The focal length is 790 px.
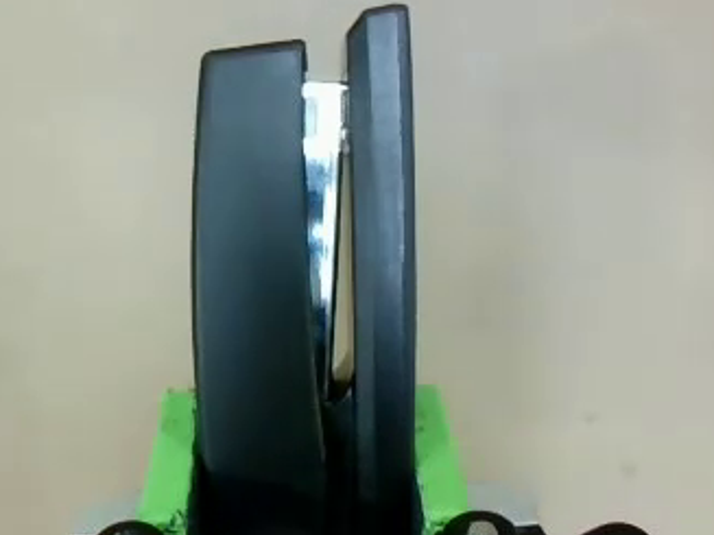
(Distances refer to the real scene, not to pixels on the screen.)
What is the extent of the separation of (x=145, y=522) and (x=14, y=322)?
174 mm

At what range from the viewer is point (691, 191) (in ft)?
0.854

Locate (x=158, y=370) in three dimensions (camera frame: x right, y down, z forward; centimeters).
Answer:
(-6.6, 3.5, 26.1)

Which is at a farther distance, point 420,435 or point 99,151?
point 99,151

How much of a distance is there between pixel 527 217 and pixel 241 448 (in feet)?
0.521

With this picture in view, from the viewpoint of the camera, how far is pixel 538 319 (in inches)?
10.40

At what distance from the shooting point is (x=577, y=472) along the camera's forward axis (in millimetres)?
273

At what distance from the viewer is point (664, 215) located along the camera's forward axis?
0.261 metres

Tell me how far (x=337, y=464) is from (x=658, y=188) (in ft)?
0.583

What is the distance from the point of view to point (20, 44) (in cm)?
24.3

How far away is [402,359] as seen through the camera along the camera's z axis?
123mm

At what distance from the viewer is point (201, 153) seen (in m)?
0.124

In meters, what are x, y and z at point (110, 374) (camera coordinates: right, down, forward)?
(-0.083, 0.037, 0.260)

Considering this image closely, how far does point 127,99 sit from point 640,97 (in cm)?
17.1

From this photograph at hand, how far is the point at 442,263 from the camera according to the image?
0.260 meters

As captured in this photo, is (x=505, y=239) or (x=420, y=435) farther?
(x=505, y=239)

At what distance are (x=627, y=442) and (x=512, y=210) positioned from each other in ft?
0.310

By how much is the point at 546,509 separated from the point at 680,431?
56 millimetres

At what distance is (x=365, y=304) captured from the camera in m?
0.122

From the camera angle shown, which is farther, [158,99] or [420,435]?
[158,99]

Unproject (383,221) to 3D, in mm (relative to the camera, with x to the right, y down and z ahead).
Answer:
(4, -7, 120)
